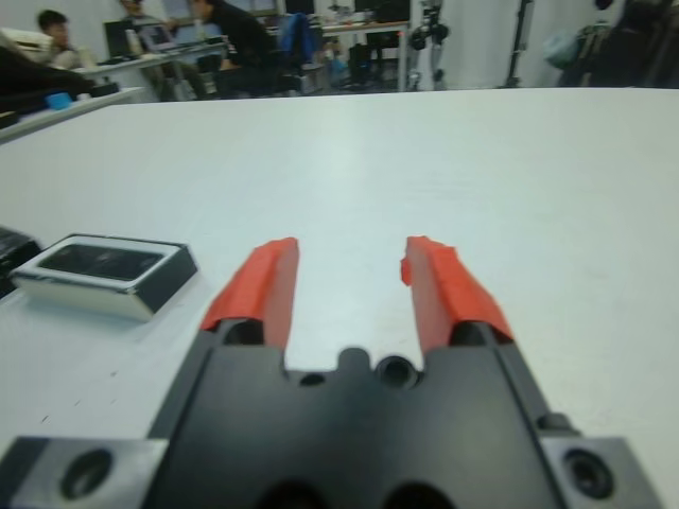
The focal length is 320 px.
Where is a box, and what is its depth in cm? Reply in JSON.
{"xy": [64, 291], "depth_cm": 18.6}
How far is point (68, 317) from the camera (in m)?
0.188
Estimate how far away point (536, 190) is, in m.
0.258
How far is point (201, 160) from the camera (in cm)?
38.9
